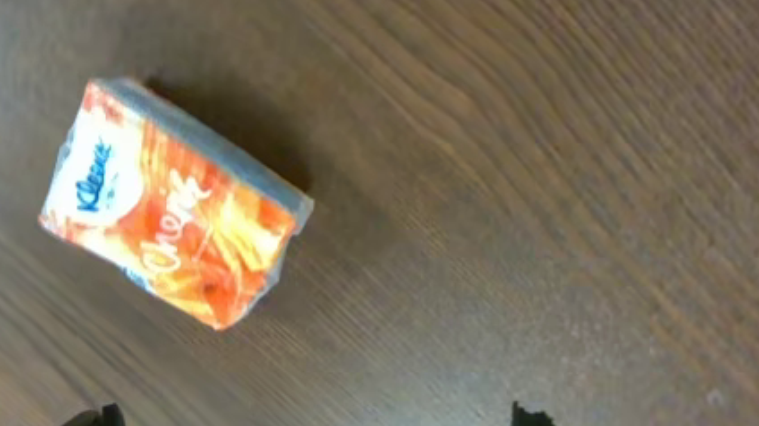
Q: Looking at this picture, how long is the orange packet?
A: 7.6 centimetres
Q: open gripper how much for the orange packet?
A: 5.3 centimetres
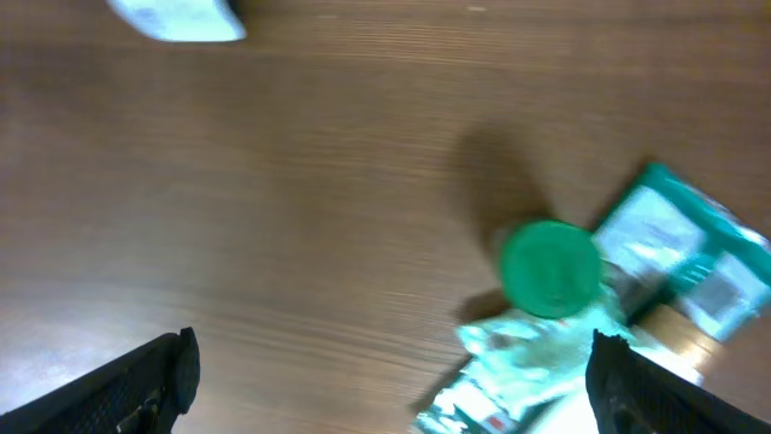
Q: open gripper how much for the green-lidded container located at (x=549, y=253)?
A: 6.4 centimetres
